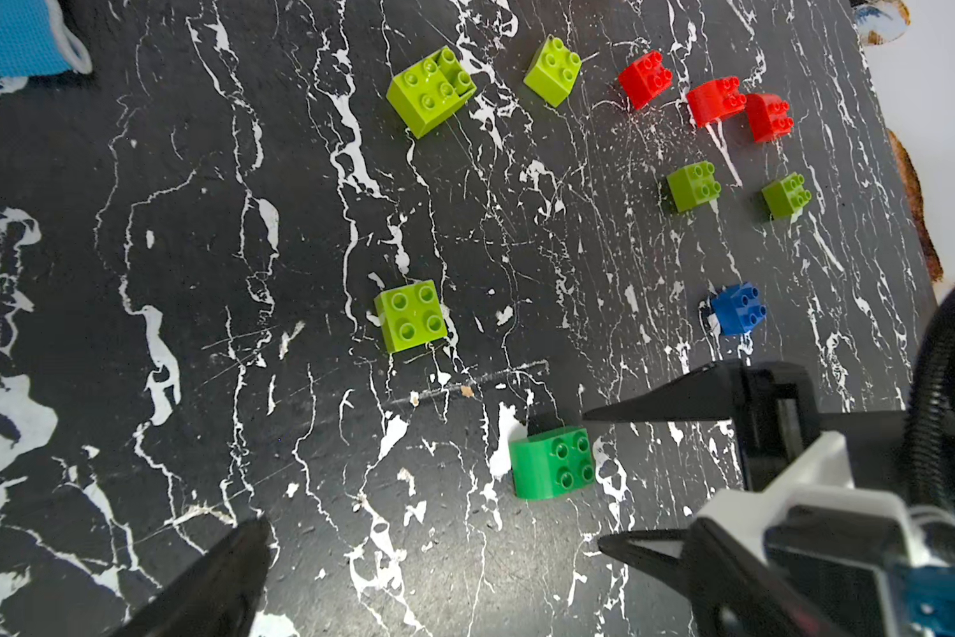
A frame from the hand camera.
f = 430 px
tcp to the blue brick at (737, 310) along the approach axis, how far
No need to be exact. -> Approximately 25 centimetres.
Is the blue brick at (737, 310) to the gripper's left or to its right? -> Right.
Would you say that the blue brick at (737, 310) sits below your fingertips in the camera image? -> No.
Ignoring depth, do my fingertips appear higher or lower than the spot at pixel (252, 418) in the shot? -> Lower.
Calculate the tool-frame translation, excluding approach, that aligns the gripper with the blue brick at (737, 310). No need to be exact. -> Right: 21 centimetres; down: 8 centimetres.
